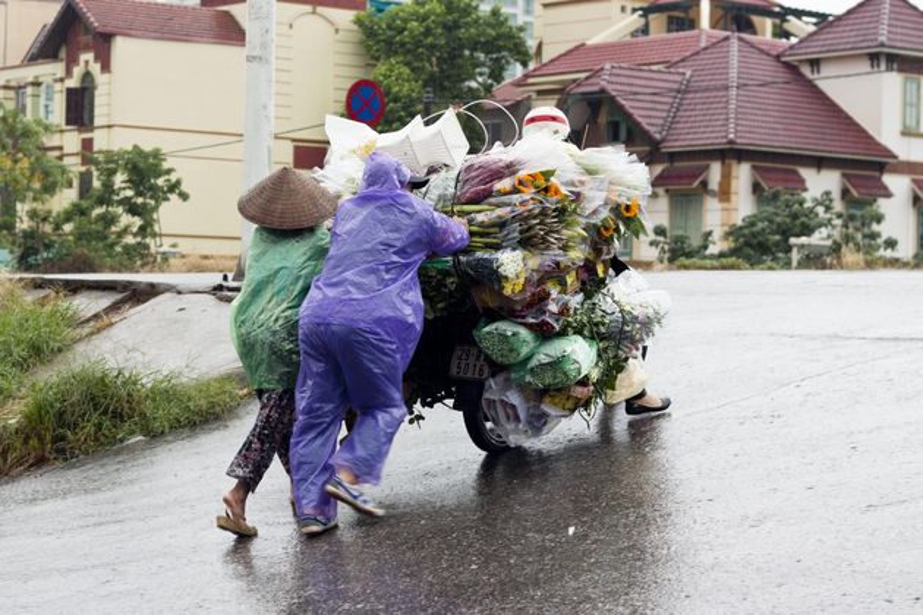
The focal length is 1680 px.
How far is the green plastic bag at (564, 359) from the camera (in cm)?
907.0
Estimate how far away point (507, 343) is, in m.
9.008
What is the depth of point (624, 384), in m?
10.242
